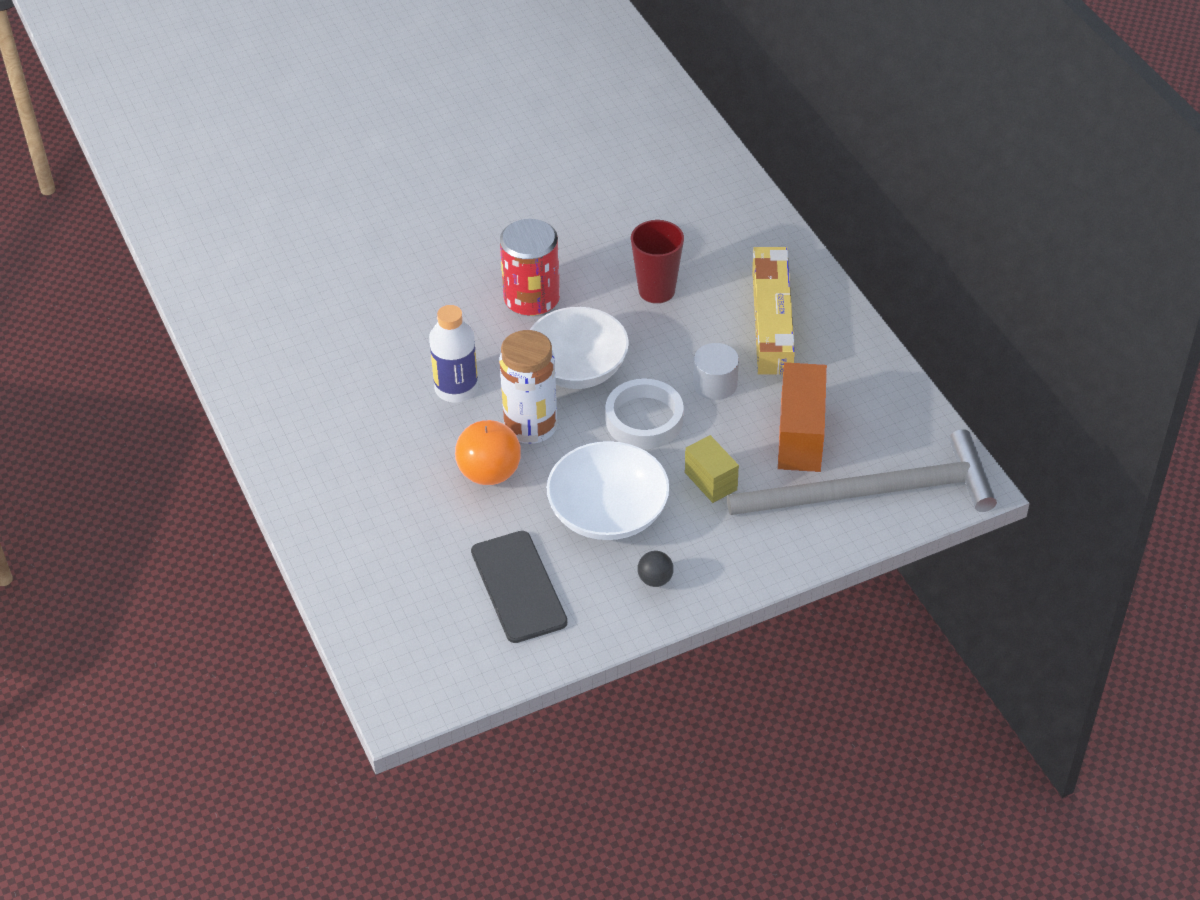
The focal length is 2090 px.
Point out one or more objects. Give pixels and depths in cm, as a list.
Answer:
- can [530,267]: 264.7 cm
- block [711,468]: 248.0 cm

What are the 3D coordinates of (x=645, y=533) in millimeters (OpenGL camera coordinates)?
(54, -99, -2475)

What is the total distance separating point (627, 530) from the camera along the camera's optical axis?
7.953ft

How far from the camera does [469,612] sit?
2.40m

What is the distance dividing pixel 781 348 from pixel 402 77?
789 mm

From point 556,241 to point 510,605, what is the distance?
51.5 centimetres

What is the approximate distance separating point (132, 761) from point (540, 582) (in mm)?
1050

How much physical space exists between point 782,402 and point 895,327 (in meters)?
0.64

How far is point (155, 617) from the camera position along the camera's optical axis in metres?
3.36

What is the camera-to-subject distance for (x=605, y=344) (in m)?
2.66

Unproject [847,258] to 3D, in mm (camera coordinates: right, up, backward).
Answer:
(377, 292, -3184)

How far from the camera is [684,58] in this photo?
3521 mm

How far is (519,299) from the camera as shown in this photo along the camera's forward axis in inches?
106.03

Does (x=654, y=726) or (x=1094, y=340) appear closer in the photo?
(x=1094, y=340)

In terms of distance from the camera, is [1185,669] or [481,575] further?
[1185,669]

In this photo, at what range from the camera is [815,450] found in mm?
2506

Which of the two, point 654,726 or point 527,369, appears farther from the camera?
point 654,726

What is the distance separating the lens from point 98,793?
3147mm
